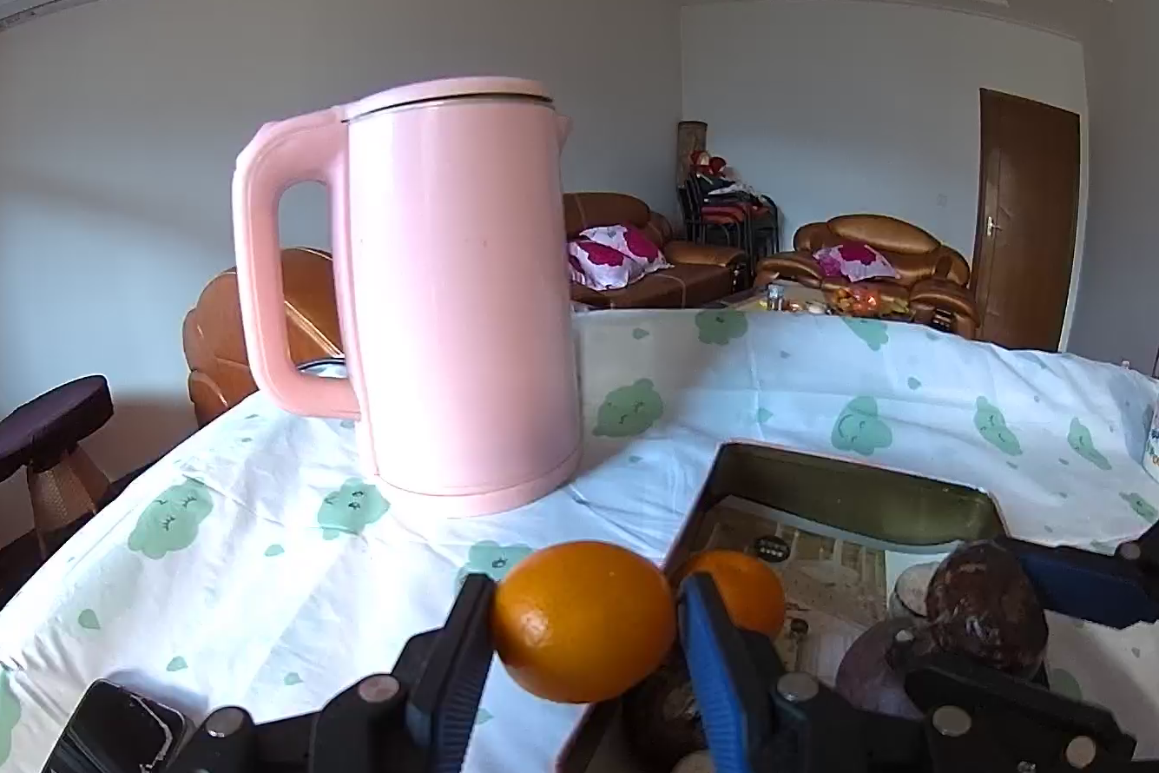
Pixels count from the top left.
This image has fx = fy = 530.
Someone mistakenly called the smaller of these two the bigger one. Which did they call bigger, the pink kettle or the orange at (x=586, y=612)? the orange
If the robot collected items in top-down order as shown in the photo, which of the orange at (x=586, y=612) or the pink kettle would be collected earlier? the pink kettle
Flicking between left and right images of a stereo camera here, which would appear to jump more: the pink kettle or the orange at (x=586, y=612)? the orange
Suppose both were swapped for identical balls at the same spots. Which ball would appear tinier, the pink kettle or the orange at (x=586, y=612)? the pink kettle
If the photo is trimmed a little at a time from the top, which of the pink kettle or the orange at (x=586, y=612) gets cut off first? the pink kettle
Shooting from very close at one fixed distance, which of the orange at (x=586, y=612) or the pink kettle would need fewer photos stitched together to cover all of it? the orange
